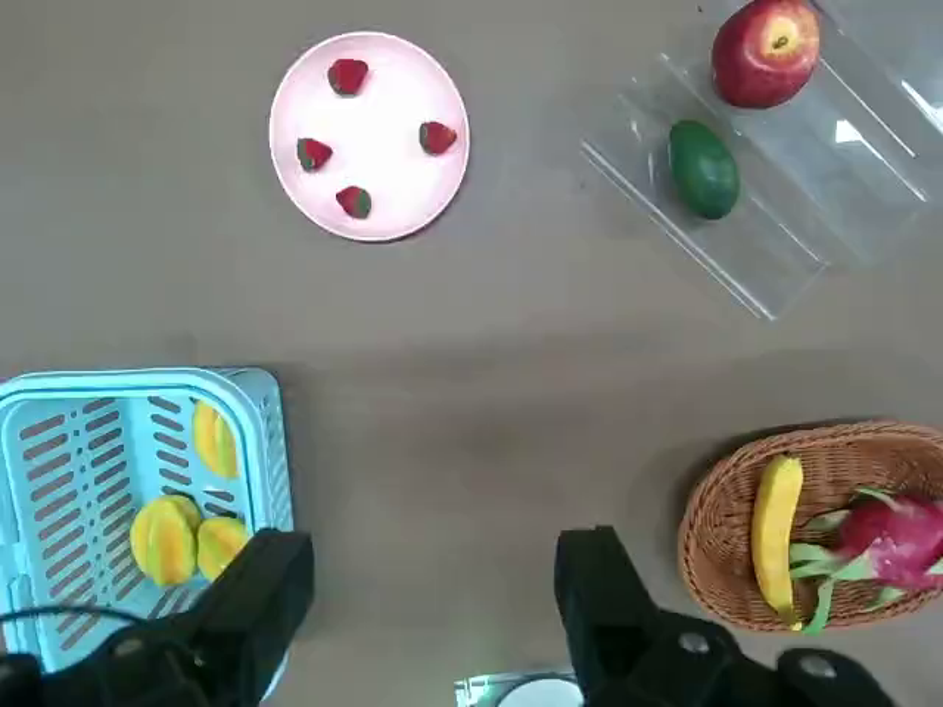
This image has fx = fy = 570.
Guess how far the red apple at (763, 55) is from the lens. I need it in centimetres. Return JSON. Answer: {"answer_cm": 43.4}
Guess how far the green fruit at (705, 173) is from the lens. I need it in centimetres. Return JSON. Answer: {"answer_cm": 52.3}
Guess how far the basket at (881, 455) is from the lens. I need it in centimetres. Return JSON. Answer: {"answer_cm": 64.8}
